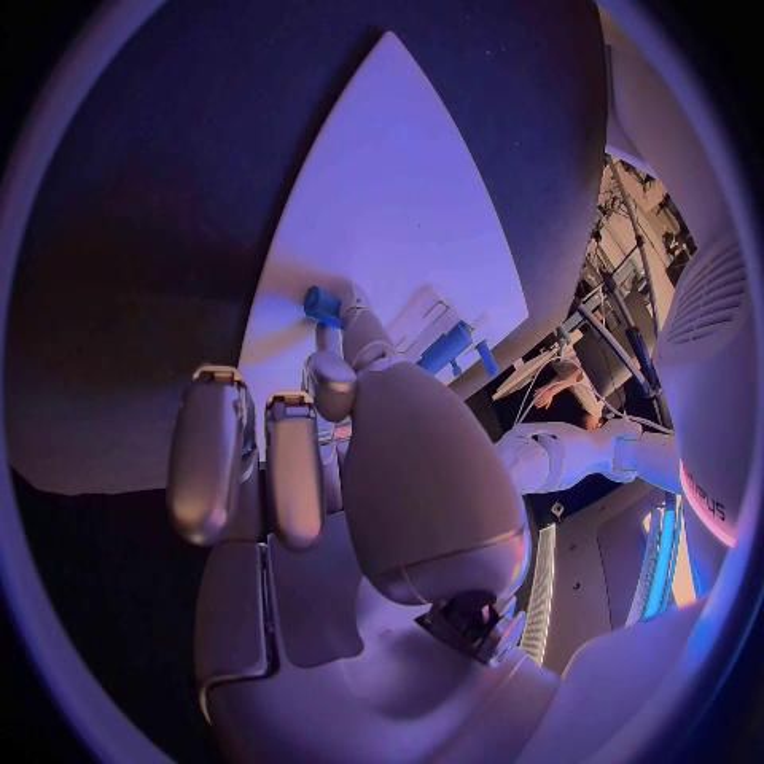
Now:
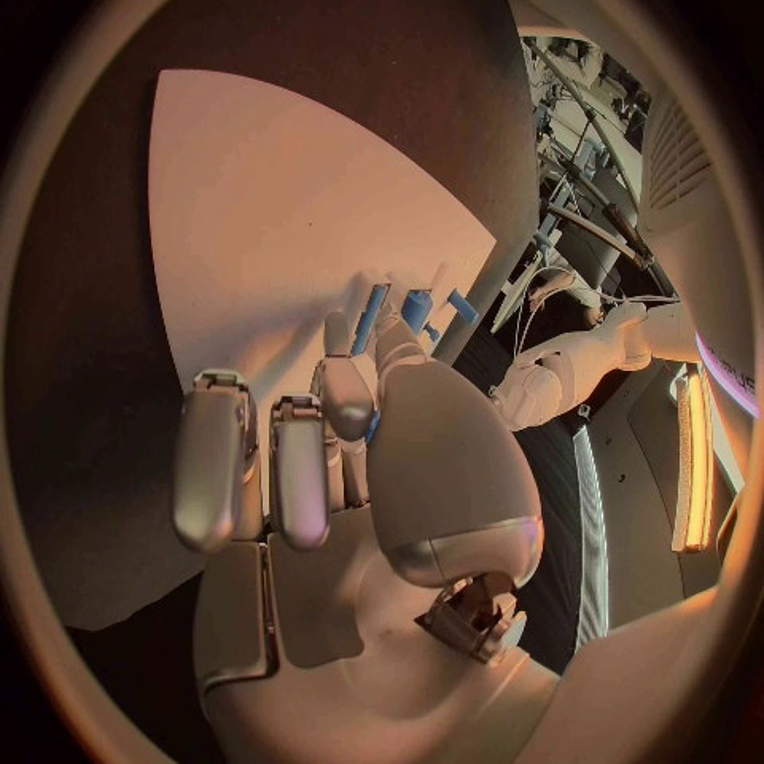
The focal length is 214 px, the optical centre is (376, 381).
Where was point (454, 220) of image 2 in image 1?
[506, 281]
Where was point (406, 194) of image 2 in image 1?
[484, 243]
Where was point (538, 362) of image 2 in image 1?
[535, 437]
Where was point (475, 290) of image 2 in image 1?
[496, 350]
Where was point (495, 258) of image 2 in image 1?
[522, 331]
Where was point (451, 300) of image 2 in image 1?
[479, 347]
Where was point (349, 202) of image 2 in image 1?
[449, 226]
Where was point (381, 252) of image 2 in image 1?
[450, 277]
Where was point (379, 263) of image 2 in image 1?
[445, 285]
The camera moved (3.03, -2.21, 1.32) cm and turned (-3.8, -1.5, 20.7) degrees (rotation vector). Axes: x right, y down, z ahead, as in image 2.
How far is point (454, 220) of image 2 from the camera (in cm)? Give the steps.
In image 1: (506, 281)
Lens distortion: too large to triangulate
Estimated depth ≈ 17.3 cm
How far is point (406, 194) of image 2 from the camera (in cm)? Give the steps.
In image 1: (484, 243)
Lens distortion: too large to triangulate
Estimated depth ≈ 11.7 cm
